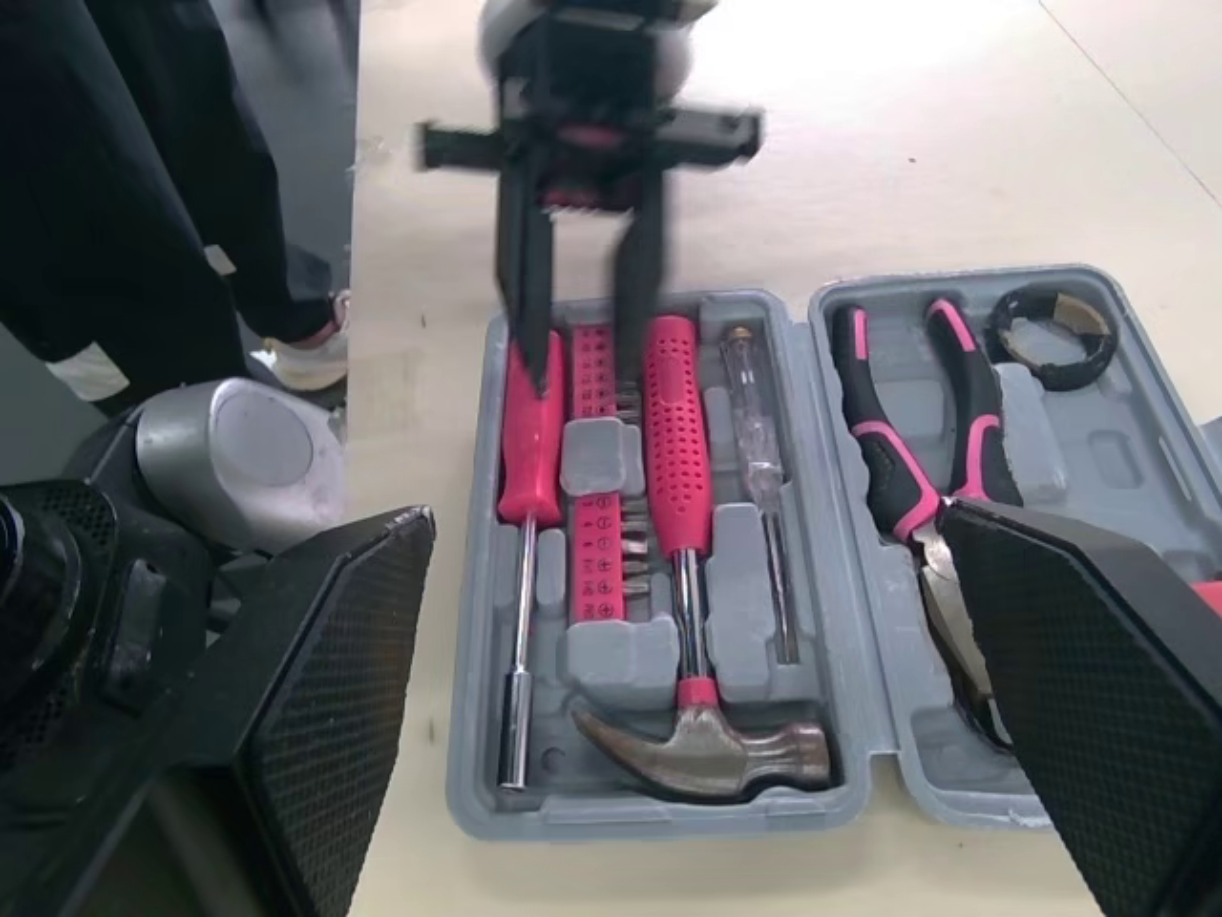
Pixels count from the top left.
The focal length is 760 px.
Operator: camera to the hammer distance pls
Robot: roughly 8.3 inches
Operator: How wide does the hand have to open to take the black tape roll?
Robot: roughly 1.7 inches
